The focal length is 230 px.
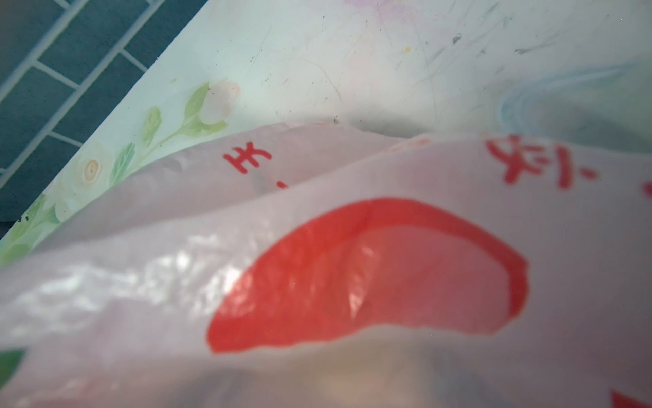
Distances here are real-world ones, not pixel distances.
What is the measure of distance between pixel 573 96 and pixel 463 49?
0.073m

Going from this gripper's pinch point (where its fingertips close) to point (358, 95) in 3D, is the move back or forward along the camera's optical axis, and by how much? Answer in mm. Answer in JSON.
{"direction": "forward", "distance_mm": 84}

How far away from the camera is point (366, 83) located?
179 mm

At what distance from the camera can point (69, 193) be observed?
243 millimetres

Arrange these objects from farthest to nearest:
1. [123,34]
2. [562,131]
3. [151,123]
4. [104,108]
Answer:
[104,108]
[123,34]
[151,123]
[562,131]

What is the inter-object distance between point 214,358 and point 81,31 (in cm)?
34.8

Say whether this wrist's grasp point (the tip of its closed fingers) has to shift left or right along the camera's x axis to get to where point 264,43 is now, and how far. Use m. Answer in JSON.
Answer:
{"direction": "left", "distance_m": 0.063}

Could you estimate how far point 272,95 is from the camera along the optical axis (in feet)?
0.656

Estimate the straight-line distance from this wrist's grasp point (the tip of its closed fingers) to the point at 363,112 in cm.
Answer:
14.8

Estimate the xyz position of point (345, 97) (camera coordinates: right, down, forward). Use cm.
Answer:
(1.1, -8.6, 18.1)

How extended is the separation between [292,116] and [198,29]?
0.165 meters

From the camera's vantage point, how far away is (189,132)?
21.6 centimetres

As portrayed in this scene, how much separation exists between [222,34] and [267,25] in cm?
5.2

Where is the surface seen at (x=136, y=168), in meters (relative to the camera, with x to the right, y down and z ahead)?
(-0.192, -0.041, 0.224)

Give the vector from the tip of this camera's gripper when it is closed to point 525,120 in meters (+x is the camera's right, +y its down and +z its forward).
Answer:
(0.123, -0.106, 0.050)

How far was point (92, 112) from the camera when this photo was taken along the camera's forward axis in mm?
281

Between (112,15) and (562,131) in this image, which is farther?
(112,15)

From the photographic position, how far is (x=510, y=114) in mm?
147

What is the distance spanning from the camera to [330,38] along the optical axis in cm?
19.7

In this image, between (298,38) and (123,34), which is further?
(123,34)

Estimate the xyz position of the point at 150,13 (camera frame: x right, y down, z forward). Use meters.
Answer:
(-0.201, -0.209, 0.255)

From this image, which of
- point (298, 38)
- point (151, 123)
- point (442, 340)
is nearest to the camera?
point (442, 340)

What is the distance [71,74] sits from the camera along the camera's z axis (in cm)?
25.0

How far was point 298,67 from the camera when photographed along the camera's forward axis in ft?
0.654

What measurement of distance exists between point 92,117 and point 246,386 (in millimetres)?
382

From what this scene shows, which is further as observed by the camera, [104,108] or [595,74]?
[104,108]

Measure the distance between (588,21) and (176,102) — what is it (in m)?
0.331
